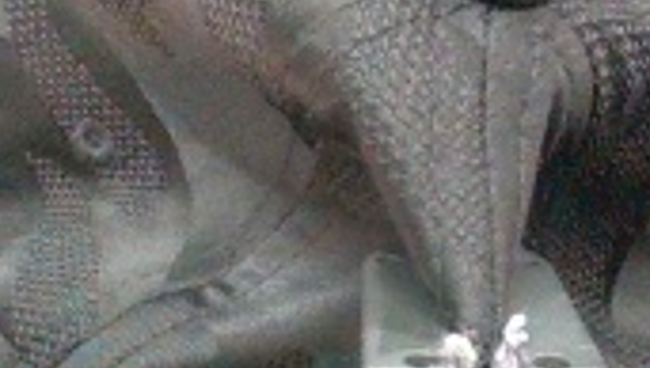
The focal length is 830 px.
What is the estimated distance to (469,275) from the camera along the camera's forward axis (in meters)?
0.092

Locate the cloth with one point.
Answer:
(325, 161)

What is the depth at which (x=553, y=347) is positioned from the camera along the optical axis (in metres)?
0.084

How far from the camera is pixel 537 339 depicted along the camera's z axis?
8.5 centimetres

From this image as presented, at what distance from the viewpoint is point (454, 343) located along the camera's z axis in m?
0.086
